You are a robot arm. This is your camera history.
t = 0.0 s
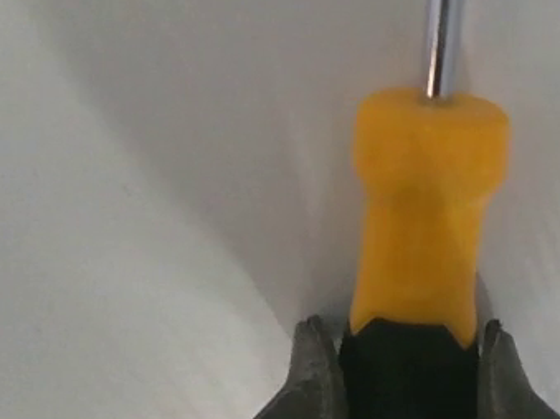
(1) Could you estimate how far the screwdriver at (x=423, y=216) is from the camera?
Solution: About 12.1 cm
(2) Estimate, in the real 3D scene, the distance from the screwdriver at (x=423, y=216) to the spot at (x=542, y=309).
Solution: About 4.1 cm
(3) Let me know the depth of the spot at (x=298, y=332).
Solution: About 14.1 cm
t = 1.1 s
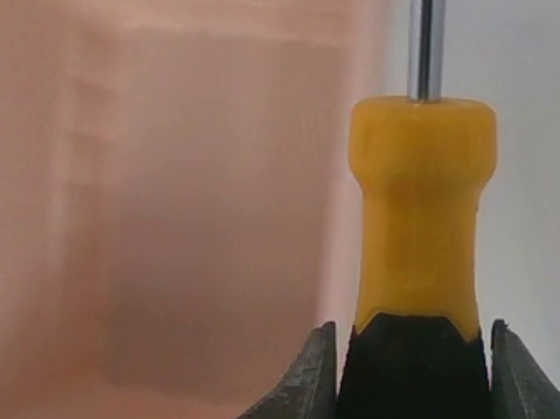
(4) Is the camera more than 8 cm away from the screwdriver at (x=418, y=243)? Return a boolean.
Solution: True
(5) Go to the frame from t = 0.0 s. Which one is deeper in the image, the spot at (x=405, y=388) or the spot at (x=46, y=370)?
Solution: The spot at (x=46, y=370)
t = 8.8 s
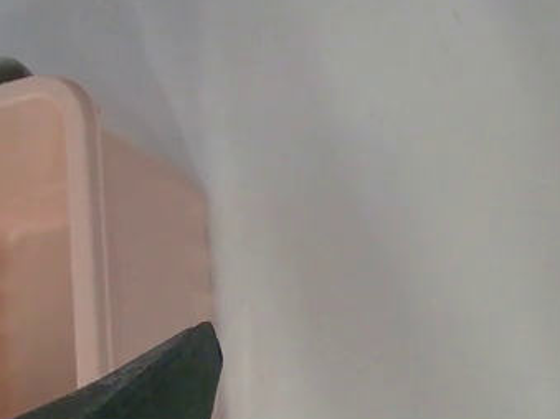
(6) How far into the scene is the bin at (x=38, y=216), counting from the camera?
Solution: About 54.5 cm
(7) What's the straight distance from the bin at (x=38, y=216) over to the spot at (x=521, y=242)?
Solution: About 33.9 cm
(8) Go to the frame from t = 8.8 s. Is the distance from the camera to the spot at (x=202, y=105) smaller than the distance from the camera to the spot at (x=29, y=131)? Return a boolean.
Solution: False
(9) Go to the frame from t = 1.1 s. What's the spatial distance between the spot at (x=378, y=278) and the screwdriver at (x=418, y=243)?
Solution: About 1.0 cm
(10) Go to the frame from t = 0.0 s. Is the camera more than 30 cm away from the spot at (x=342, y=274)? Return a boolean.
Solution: False
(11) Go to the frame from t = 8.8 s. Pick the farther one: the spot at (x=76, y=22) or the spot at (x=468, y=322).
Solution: The spot at (x=76, y=22)
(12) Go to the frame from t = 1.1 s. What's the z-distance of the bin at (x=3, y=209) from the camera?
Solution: About 41.0 cm
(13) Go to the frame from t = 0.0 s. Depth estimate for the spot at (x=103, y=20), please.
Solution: About 13.1 cm
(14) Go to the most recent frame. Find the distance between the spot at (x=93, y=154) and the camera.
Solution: About 37.5 cm
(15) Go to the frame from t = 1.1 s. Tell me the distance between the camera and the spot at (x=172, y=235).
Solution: About 46.7 cm
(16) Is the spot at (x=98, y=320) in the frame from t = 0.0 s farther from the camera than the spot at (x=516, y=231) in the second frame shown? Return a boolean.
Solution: False
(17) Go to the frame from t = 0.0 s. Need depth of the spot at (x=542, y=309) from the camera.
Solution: About 14.1 cm
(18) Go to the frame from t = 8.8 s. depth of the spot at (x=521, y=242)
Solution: About 39.6 cm
